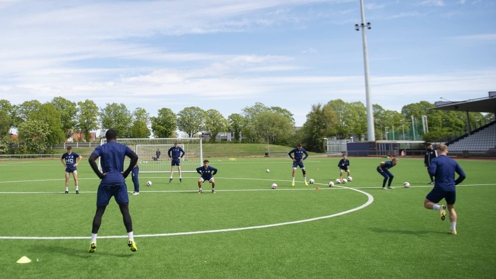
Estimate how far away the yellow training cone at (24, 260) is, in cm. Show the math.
Endpoints: (16, 261), (31, 260)
True span ≈ 24.7 cm
Apparent span = sqrt((31 - 16)^2 + (261 - 260)^2) = 15 px
Focal length ≈ 300 px
Depth = focal length * true span / apparent span = 300 * 24.7 / 15 = 494.0 cm
